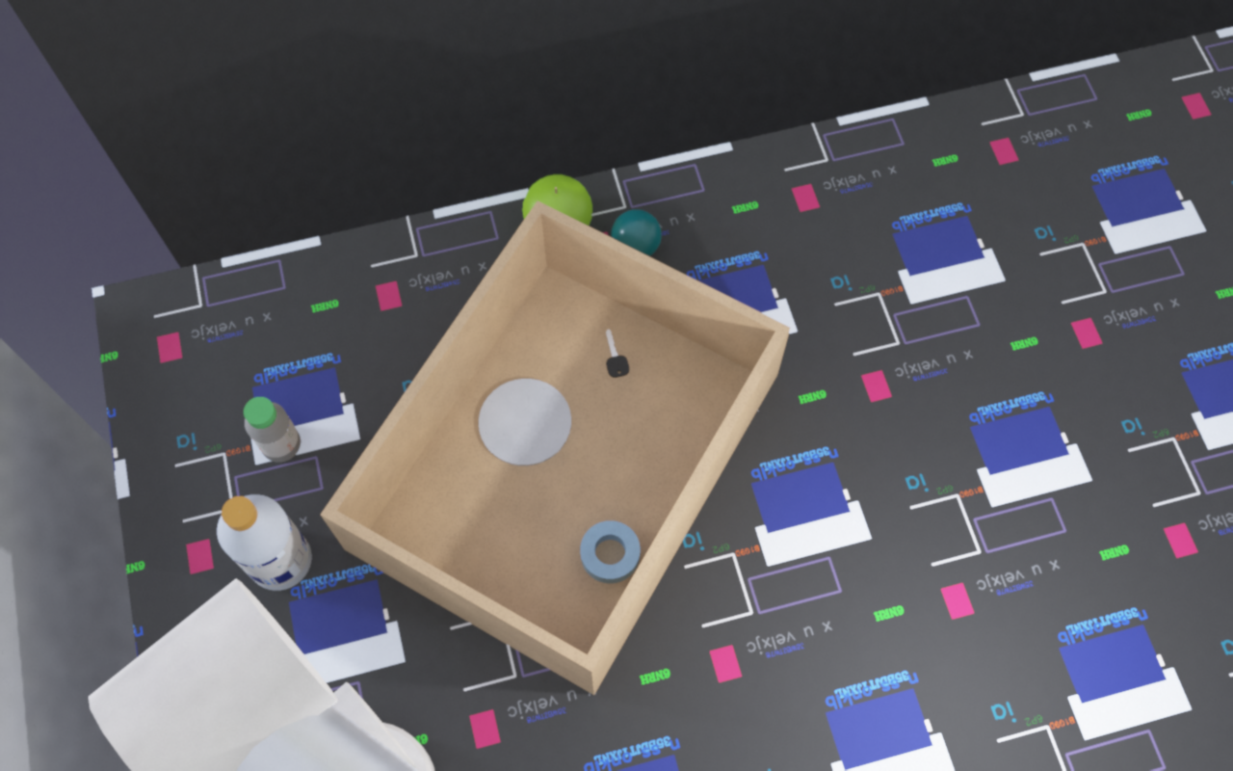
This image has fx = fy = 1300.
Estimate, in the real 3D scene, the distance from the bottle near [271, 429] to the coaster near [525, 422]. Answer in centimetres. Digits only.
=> 26
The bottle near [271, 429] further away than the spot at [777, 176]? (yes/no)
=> No
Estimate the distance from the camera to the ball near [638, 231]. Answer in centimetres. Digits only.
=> 144
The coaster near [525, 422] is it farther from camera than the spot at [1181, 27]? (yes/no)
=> No
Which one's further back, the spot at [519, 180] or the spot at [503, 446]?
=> spot at [519, 180]
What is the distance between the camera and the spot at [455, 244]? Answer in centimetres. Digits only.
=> 150
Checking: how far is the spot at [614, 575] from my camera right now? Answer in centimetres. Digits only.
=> 132
